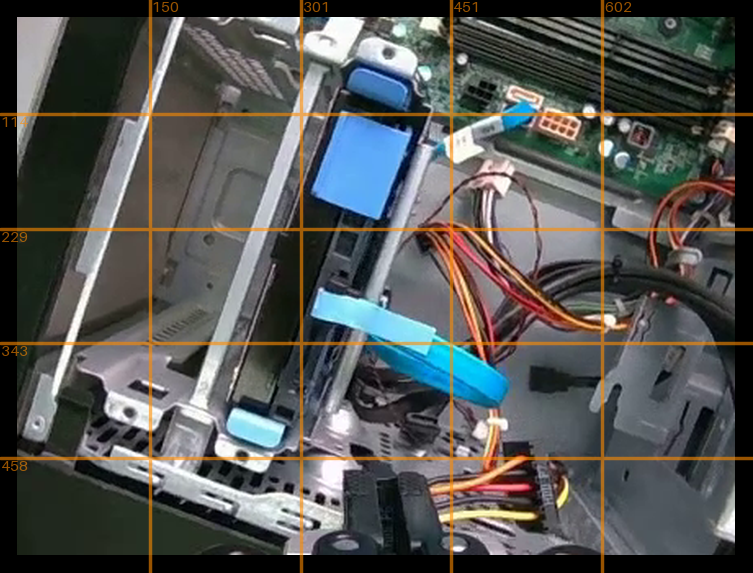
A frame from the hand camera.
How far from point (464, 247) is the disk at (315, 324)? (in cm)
11.6 centimeters
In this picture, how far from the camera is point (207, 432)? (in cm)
19.8 centimeters
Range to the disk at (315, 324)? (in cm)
19.3 centimeters
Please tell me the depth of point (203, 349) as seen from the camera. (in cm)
26.5 centimeters
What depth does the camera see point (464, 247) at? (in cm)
29.0 centimeters
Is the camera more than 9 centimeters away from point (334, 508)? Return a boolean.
true
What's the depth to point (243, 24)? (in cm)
18.2 centimeters
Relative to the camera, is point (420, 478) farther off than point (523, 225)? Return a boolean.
false
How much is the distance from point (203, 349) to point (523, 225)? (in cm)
17.3 centimeters
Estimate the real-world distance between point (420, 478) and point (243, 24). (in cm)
13.3 centimeters
